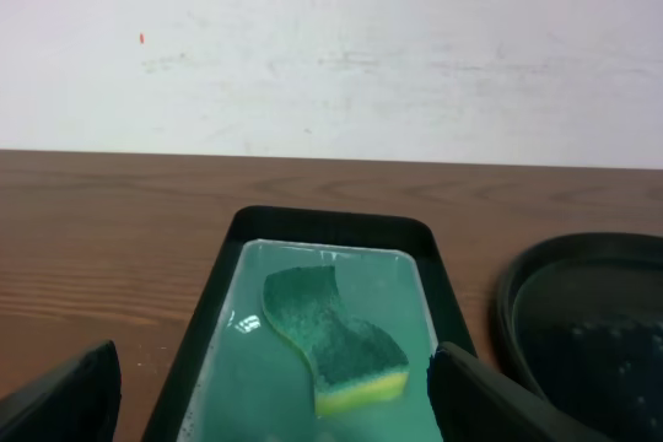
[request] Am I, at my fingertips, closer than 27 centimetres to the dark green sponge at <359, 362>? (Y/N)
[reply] Y.
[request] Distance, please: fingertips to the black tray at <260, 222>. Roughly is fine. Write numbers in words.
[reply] Thirty-one centimetres.
